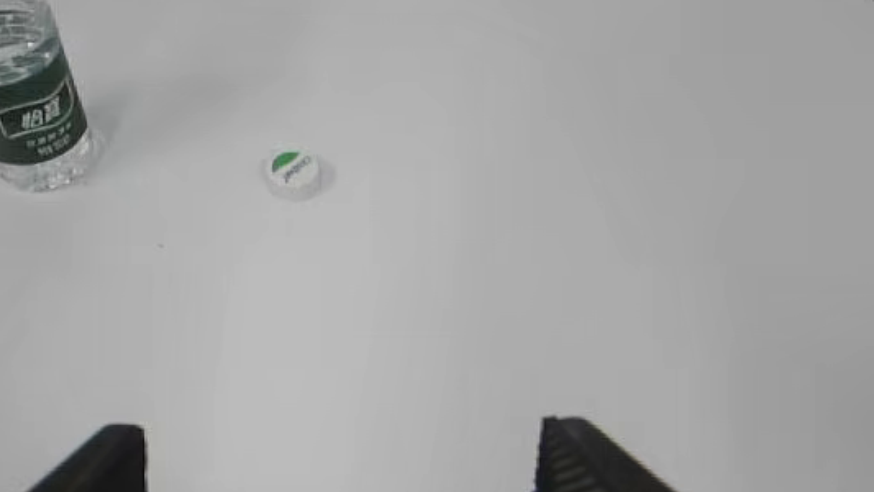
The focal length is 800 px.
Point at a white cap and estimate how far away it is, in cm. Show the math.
Location: (292, 171)
Edges: (266, 174), (320, 174)
Span in pixels = 320 - 266 = 54 px
Physical span ≈ 3.0 cm
Depth = focal length * physical span / span in pixels = 800 * 3.0 / 54 = 44.4 cm
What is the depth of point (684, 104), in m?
0.51
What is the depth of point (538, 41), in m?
0.54
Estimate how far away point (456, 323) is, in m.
0.41
